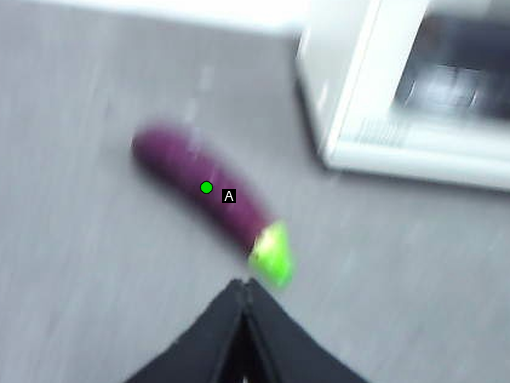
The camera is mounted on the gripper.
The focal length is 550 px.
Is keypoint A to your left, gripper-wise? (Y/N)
Y
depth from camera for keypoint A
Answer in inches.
14.8
